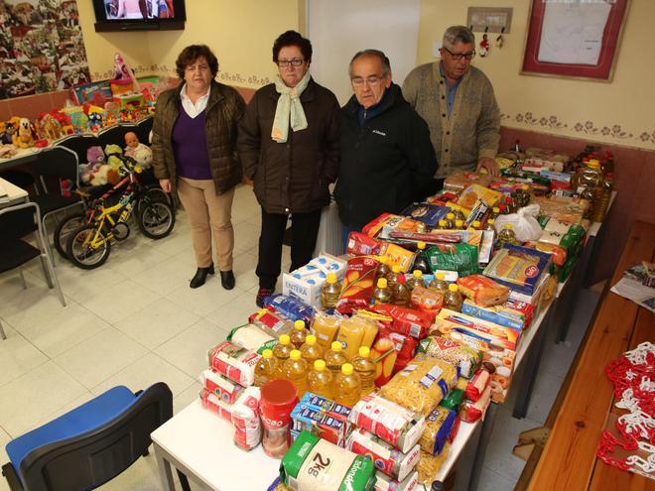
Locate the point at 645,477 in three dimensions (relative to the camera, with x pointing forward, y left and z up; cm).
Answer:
(167, -106, -78)

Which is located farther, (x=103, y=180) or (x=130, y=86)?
(x=130, y=86)

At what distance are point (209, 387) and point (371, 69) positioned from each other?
5.41ft

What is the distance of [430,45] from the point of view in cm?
370

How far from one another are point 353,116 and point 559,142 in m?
1.69

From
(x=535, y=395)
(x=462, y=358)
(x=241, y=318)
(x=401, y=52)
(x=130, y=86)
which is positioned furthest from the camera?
(x=130, y=86)

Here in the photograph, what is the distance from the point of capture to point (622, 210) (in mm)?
3464

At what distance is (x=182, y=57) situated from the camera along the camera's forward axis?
9.42 ft

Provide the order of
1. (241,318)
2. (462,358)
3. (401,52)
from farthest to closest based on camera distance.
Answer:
(401,52) → (241,318) → (462,358)

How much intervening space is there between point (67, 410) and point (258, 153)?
1806 millimetres

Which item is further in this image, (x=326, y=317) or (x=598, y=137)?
(x=598, y=137)

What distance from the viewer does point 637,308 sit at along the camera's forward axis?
2.59 m

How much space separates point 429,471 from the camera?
4.41 ft

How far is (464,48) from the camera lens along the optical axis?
9.06 feet

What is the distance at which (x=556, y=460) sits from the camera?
5.80 ft

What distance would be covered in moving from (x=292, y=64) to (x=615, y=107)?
2.14m

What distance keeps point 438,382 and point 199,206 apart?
2.42 meters

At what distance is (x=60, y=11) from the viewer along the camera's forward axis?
473cm

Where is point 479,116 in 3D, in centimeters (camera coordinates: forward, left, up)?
(309, -95, 81)

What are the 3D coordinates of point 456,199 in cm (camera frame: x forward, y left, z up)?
(269, -70, 25)

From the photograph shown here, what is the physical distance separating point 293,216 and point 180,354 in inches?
44.2

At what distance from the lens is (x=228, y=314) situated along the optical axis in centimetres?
338
